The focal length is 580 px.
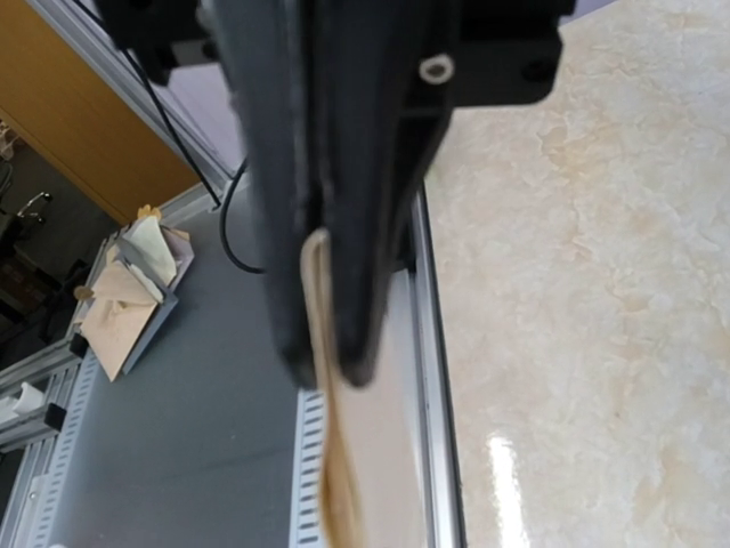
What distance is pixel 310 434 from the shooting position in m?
0.453

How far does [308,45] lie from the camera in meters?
0.069

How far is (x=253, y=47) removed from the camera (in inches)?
2.71

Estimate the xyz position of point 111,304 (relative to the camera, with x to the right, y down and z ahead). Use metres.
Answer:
(-0.325, 0.039, 0.727)

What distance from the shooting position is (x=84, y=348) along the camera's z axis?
0.748m

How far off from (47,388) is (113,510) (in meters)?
0.314

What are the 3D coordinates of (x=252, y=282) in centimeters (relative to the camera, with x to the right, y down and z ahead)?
(-11.6, 0.9, 62.7)

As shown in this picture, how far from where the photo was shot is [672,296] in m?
0.356

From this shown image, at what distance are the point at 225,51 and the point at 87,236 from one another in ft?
12.150

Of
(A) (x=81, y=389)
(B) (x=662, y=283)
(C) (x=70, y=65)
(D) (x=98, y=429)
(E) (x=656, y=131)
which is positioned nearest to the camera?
(B) (x=662, y=283)

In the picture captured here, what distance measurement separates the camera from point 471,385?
1.326 ft

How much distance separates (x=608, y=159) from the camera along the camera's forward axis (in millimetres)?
458

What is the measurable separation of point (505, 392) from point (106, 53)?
0.602 meters

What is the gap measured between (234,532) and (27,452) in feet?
1.387

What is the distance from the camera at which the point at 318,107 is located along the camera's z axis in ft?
0.230

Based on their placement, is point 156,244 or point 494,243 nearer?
point 494,243

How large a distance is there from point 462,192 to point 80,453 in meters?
0.511

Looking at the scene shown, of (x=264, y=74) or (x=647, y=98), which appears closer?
(x=264, y=74)

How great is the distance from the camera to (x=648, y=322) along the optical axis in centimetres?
35.6

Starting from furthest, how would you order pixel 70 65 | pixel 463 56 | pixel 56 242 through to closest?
1. pixel 56 242
2. pixel 70 65
3. pixel 463 56

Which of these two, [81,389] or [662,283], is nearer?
[662,283]

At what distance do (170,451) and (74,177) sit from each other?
124.9 cm

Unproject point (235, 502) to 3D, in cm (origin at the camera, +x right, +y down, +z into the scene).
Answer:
(-10.1, 18.6, 45.0)
